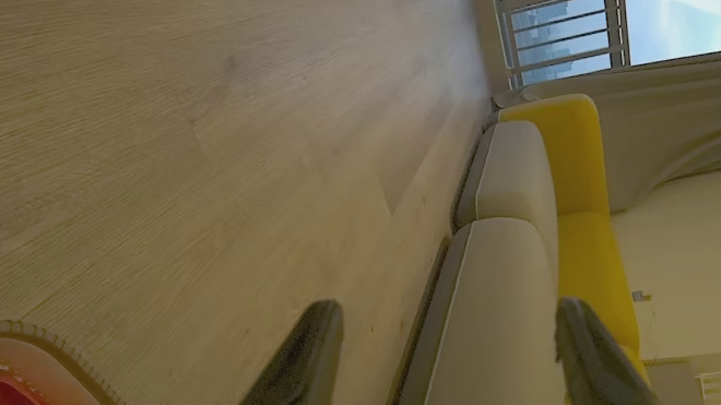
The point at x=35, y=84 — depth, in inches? The depth is 23.9 inches.
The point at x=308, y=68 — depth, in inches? The depth is 46.6 inches.
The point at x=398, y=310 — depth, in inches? The depth is 54.7 inches.
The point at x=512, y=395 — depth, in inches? The depth is 42.7 inches.
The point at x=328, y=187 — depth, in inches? The depth is 46.0 inches.
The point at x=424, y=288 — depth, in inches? The depth is 63.3 inches.
